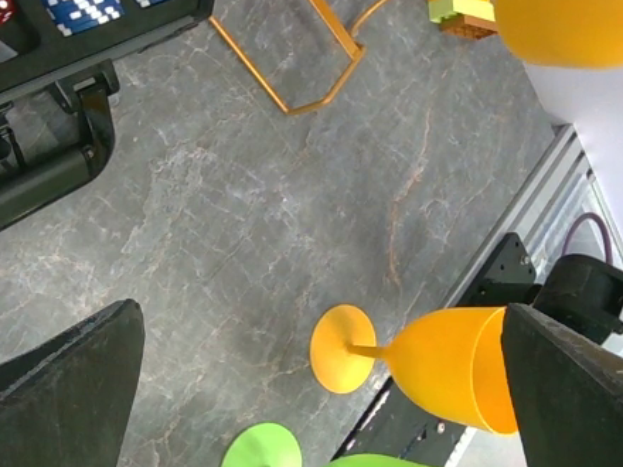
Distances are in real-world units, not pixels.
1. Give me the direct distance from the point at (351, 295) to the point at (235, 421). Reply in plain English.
0.148 m or so.
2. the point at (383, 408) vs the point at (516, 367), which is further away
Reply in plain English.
Farther: the point at (383, 408)
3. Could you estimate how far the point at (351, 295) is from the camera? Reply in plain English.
That's 0.534 m.
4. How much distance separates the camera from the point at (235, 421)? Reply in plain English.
Roughly 0.455 m.
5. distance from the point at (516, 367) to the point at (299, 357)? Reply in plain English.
It comes to 0.370 m.
